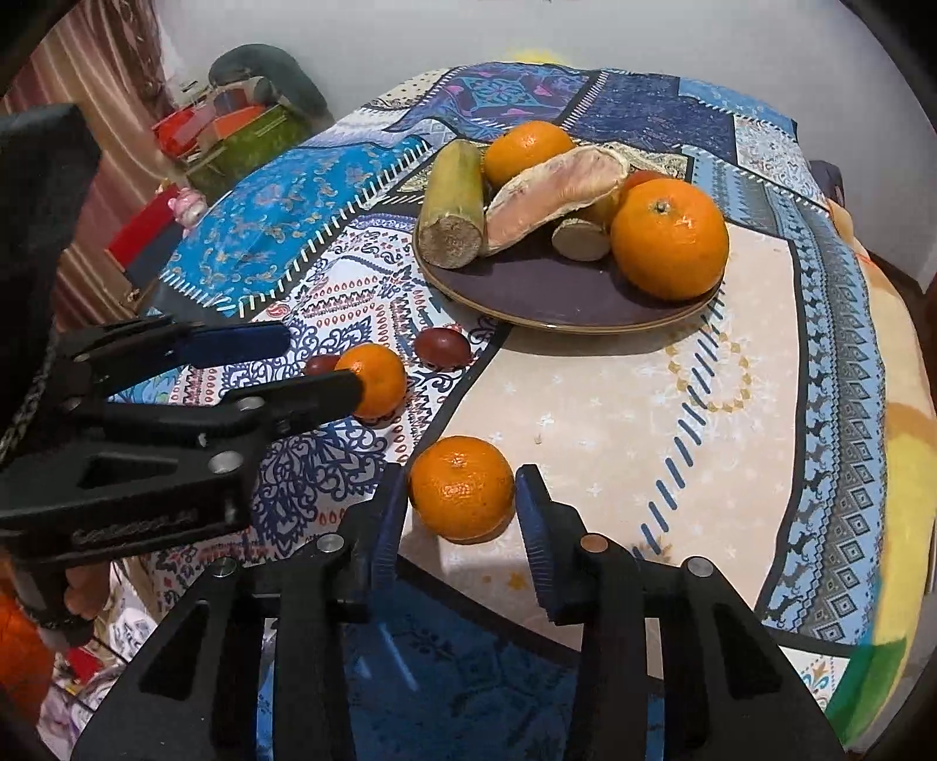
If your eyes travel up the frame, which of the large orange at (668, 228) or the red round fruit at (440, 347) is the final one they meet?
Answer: the large orange
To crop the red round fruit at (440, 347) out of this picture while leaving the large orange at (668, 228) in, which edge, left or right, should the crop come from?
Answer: left
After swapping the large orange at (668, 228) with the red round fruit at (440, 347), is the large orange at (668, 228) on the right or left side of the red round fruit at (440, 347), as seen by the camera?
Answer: left
